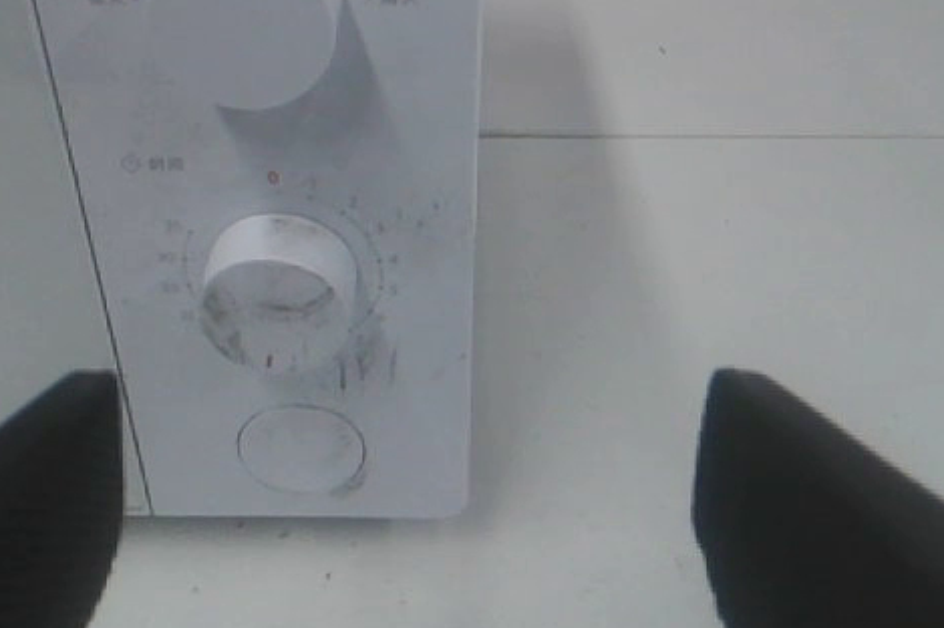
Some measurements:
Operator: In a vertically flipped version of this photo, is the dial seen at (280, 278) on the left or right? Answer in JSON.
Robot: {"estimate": "left"}
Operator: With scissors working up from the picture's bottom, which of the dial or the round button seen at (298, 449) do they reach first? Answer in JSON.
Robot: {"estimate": "the round button"}
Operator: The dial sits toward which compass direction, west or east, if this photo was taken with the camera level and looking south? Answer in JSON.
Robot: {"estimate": "east"}
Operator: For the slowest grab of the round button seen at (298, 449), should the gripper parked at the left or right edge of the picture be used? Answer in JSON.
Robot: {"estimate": "right"}
